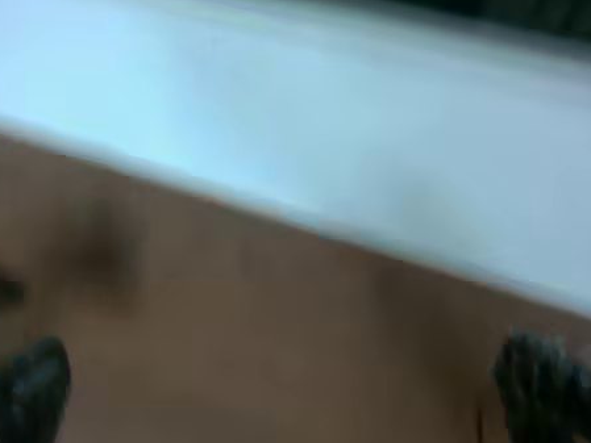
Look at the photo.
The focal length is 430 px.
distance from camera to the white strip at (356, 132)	25.2 inches
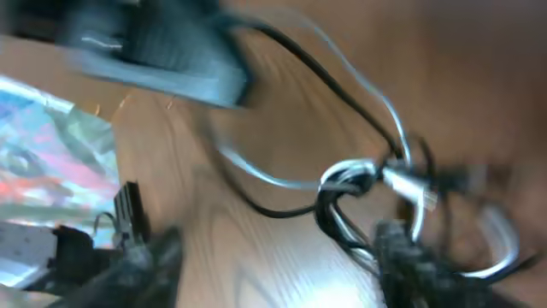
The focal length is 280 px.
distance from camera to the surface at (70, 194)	39.1 inches
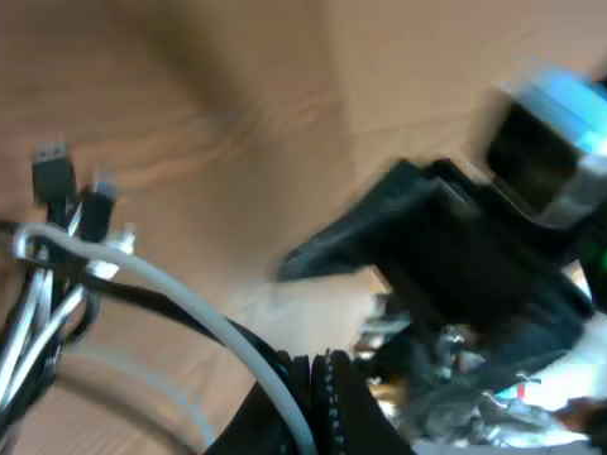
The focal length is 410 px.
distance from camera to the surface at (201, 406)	15.9 inches
